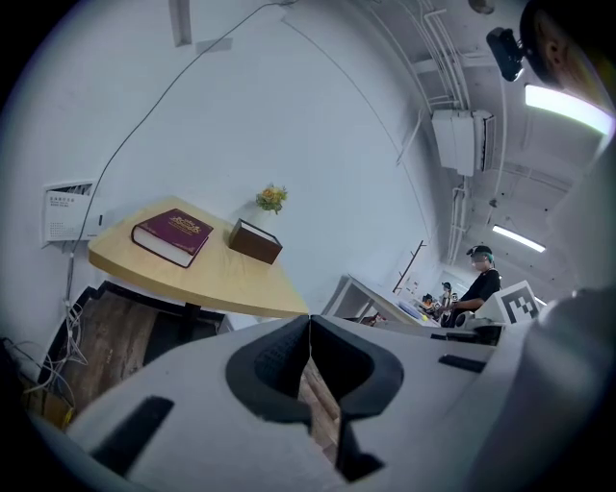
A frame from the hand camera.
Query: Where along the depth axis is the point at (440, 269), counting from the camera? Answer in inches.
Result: Maybe 182.3 in.
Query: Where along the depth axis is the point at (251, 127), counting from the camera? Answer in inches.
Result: Maybe 24.2 in.
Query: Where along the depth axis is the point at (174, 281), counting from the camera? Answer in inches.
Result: Maybe 8.8 in.
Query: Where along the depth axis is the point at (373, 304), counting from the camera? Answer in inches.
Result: Maybe 78.9 in.
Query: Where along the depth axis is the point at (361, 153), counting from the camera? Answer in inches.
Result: Maybe 39.9 in.
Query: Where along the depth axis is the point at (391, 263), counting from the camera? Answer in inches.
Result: Maybe 78.0 in.
